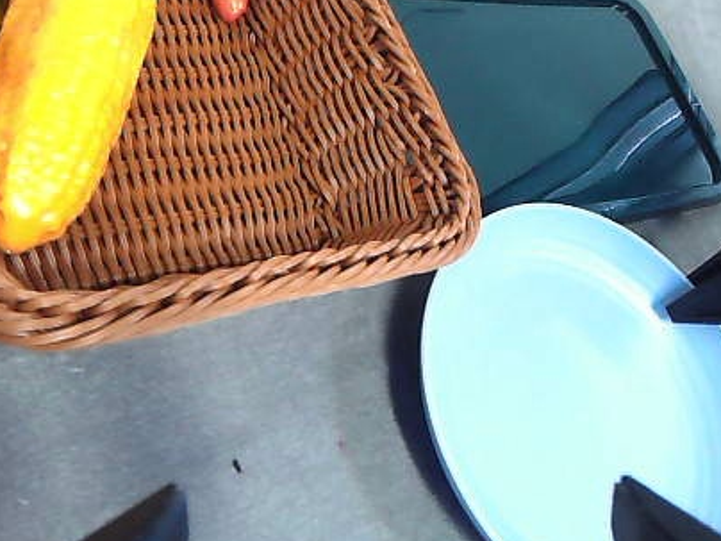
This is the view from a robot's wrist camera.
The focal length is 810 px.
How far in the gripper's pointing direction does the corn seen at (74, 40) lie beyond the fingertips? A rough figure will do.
0.18 metres
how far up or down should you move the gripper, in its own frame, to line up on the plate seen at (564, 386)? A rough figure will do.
down: 0.10 metres
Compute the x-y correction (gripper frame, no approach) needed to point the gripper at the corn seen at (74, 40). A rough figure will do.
left: 0.11 metres; up: 0.06 metres
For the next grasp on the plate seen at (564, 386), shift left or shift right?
right
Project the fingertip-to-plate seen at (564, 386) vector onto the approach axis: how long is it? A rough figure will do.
0.25 metres
